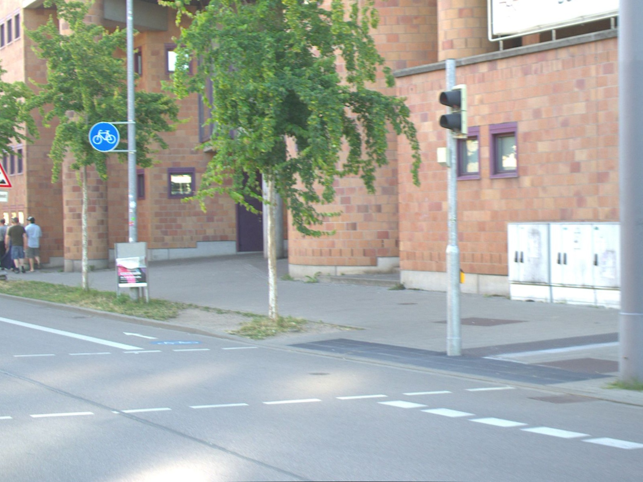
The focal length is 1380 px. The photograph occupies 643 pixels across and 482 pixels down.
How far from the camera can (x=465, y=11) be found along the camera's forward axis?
1074 inches

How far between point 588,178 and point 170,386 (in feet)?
36.1

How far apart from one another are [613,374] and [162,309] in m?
14.5

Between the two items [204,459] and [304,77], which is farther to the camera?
[304,77]

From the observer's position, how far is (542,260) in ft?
79.2

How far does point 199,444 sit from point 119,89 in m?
19.3

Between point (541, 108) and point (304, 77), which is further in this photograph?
point (541, 108)

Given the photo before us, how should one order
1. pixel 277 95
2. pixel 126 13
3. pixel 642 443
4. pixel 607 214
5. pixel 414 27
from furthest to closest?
1. pixel 126 13
2. pixel 414 27
3. pixel 607 214
4. pixel 277 95
5. pixel 642 443

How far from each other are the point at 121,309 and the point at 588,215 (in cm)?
1046

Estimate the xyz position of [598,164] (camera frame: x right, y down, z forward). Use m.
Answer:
(4.70, -1.28, 23.33)

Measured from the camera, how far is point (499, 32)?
2700 centimetres

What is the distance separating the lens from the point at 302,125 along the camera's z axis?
20.8 metres

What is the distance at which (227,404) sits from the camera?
1319 centimetres

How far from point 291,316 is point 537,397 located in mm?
11943

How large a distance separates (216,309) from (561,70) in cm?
851

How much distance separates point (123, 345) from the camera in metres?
21.1

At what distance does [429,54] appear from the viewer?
31.1 meters

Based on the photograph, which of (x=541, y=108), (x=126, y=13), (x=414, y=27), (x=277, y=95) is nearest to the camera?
(x=277, y=95)

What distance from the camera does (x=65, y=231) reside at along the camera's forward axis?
148ft

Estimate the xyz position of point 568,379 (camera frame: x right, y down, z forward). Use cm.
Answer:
(267, 149, 1484)

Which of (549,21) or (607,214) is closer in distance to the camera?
(607,214)

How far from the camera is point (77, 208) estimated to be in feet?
135

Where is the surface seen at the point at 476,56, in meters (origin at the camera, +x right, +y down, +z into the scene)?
(3.08, -3.63, 27.28)
